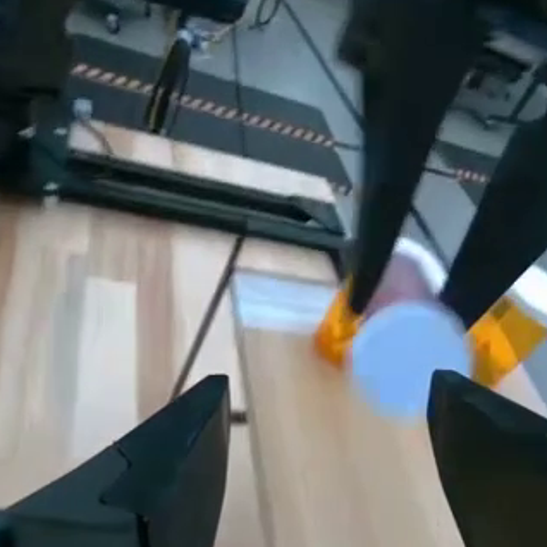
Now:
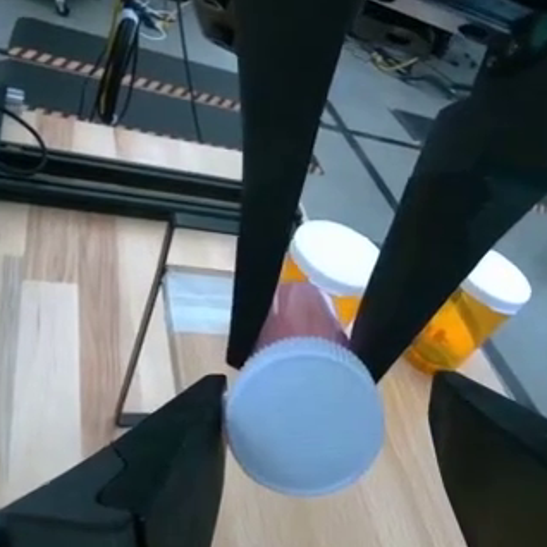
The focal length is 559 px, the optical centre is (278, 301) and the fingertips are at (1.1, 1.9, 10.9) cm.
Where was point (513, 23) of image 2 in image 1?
out of view
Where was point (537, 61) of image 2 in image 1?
out of view
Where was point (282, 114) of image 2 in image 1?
[408, 127]
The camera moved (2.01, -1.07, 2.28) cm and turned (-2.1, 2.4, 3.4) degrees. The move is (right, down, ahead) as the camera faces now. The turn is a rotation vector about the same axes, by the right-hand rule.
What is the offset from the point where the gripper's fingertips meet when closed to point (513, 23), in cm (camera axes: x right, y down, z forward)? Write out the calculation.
In image 1: out of view, so can't triangulate
Depth by eye ≈ 10.7 cm
Right of the camera = (x - centre x) · depth / focal length = (513 - 278) · 10.7 / 559 = 4.5 cm
Down from the camera = (y - centre y) · depth / focal length = (23 - 301) · 10.7 / 559 = -5.3 cm
From the fingertips = (right, down, depth) - fingertips = (4.5, -5.3, 10.7) - (1.1, 1.9, 10.9) = (3.4, -7.2, -0.2) cm
Is that point where the fingertips would close? no
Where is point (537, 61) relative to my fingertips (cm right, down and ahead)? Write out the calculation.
In image 1: out of view, so can't triangulate
Depth by eye ≈ 10.1 cm
Right of the camera = (x - centre x) · depth / focal length = (537 - 278) · 10.1 / 559 = 4.7 cm
Down from the camera = (y - centre y) · depth / focal length = (61 - 301) · 10.1 / 559 = -4.3 cm
From the fingertips = (right, down, depth) - fingertips = (4.7, -4.3, 10.1) - (1.1, 1.9, 10.9) = (3.6, -6.2, -0.8) cm
Is that point where the fingertips would close? no
